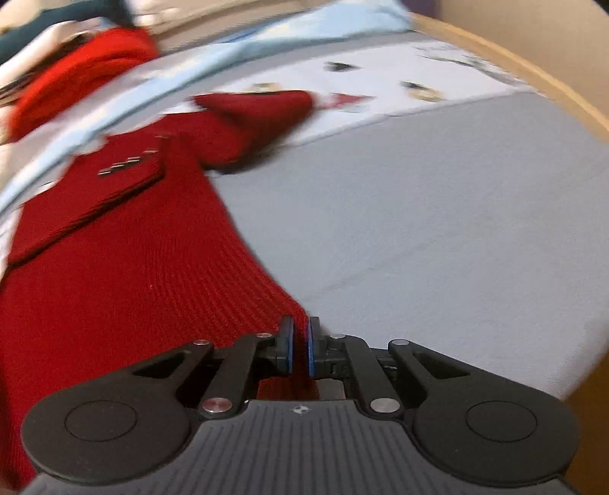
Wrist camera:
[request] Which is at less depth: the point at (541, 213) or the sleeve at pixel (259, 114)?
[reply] the point at (541, 213)
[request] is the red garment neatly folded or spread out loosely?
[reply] spread out loosely
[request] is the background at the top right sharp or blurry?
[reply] blurry
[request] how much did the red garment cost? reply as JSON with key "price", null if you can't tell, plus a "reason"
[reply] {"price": null, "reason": "can't tell the price from a photo"}
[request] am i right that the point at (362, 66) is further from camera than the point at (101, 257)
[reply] yes
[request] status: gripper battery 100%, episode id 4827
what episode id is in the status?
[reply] The episode id is 4827.
